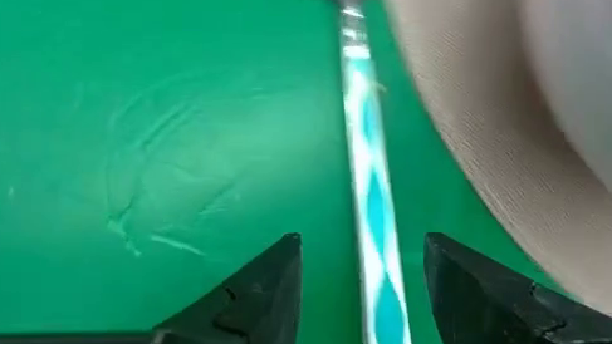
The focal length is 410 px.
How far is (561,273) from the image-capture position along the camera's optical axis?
0.14m

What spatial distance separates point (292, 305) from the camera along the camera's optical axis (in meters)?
0.09

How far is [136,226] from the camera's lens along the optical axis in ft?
0.42

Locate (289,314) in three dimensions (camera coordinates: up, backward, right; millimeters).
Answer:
(-30, -85, -3)

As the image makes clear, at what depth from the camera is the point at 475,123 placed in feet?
0.49

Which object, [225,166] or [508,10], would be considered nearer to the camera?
[225,166]

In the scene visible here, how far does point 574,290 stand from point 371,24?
12.3cm

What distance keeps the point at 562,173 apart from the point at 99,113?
0.17 meters

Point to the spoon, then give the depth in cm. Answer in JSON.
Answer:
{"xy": [370, 246], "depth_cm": 13.3}

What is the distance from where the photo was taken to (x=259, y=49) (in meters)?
0.14

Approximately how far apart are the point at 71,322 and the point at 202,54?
0.09 m

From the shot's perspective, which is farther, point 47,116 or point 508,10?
point 508,10

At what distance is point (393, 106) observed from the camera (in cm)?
14.7

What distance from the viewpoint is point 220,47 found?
0.467 feet

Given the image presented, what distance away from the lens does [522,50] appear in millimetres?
157

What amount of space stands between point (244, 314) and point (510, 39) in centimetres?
15.1

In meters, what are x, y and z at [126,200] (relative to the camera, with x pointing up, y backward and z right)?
(-0.009, -0.129, -0.056)
